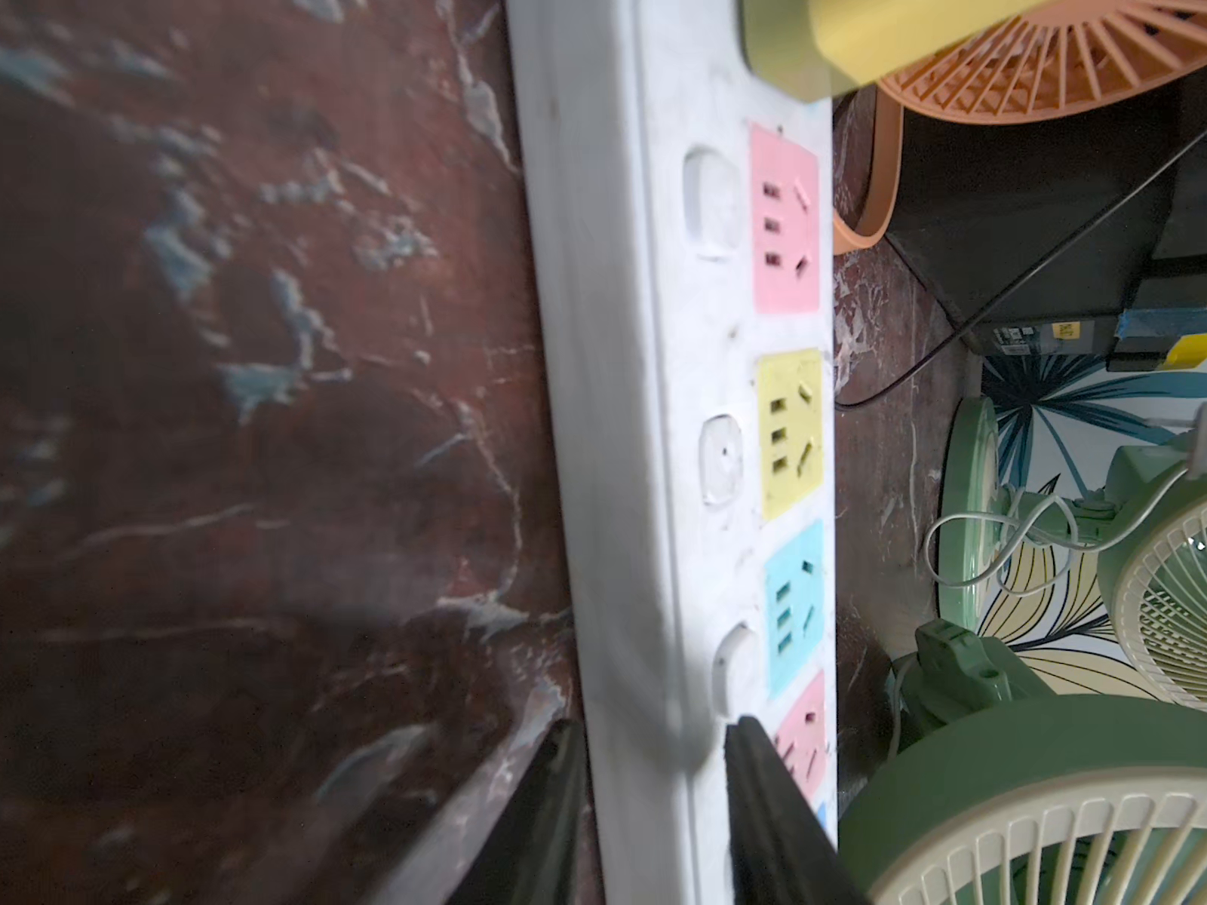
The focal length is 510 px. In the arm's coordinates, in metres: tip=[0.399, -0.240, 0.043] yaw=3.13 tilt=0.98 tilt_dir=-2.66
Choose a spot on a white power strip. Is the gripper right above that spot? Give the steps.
White power strip: pixel (677, 161)
Going straight down, the gripper lands at: (653, 737)
Offset right in the image ≈ -0.005 m, after correcting for the viewing angle (in raw pixels, the point is right of the landing spot)
Offset up in the image ≈ 0.094 m
Image right, in the arm's axes = (cos(yaw), sin(yaw)) = (cos(3.13), sin(3.13)) = (-1.000, 0.012)
Image up, in the arm's axes = (-sin(yaw), cos(yaw)) = (-0.012, -1.000)
Move = offset right · image right + offset up · image up = -0.005 · (-1.000, 0.012) + 0.094 · (-0.012, -1.000) = (0.004, -0.094) m
Goal = tip + move = (0.399, -0.240) + (0.004, -0.094) = (0.403, -0.334) m
Length of the move = √(0.004² + (-0.094)²) = 0.094 m
Lined up (within 0.02 m)? 0.094 ≥ 0.02, so no
